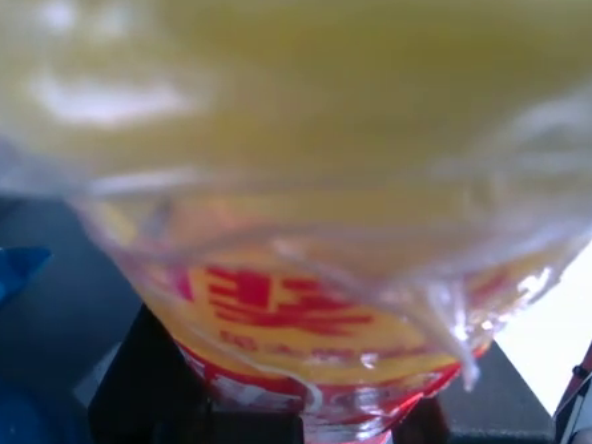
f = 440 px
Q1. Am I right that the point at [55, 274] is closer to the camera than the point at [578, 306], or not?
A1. Yep

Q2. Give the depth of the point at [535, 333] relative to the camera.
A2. Approximately 421 mm

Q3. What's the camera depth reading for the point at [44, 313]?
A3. Approximately 277 mm

